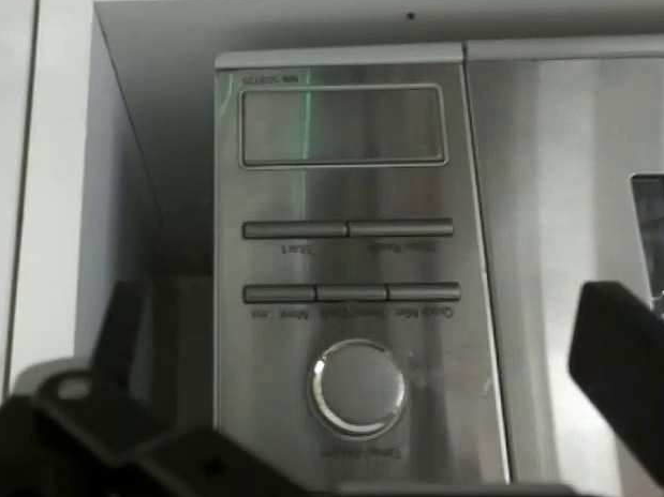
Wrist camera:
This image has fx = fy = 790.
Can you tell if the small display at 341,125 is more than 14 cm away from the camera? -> Yes.
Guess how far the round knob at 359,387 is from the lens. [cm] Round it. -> 23 cm.
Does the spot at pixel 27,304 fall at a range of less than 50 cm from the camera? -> Yes.
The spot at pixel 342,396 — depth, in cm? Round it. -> 23 cm.
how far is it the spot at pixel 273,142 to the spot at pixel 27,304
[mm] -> 97 mm.
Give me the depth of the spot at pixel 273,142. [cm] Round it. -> 27 cm.
